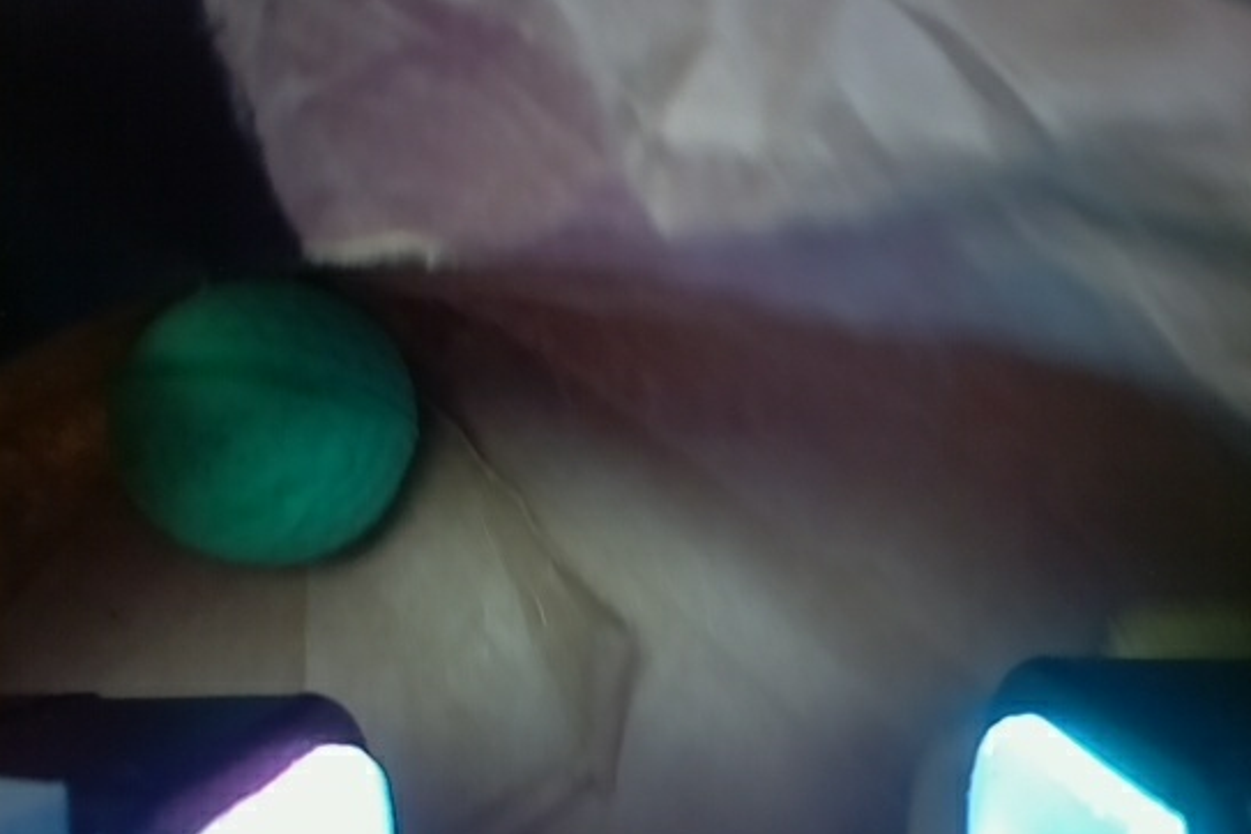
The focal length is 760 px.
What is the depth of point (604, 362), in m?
0.13
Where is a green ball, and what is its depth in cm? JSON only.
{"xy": [261, 402], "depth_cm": 9.6}
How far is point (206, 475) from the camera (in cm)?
9.6
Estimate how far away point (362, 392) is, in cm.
10.4
